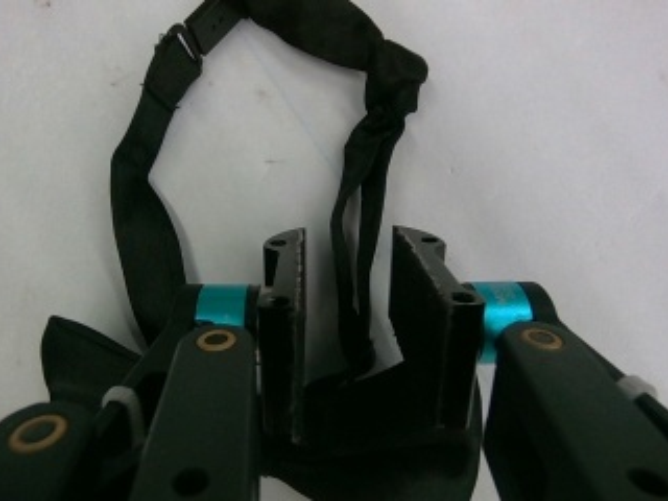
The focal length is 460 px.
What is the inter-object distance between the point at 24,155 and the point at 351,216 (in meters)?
0.09

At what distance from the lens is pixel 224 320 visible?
75 mm

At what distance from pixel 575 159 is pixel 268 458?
106mm

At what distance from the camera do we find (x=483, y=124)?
0.408ft

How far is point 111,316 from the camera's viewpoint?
11.5cm

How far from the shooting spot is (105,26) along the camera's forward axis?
0.12m

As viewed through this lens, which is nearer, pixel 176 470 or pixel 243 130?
pixel 176 470

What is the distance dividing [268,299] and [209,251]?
2.01 inches

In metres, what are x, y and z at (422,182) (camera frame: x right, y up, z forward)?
(0.023, 0.018, 0.122)

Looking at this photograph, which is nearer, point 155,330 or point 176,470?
point 176,470

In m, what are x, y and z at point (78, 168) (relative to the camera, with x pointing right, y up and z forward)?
(-0.070, 0.023, 0.119)

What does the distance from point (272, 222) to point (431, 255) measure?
0.05 metres

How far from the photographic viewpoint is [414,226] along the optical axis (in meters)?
0.12

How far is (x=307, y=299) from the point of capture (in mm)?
117

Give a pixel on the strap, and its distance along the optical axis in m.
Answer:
[134,220], 0.112 m

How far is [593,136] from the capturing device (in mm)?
125

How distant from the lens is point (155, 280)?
112mm
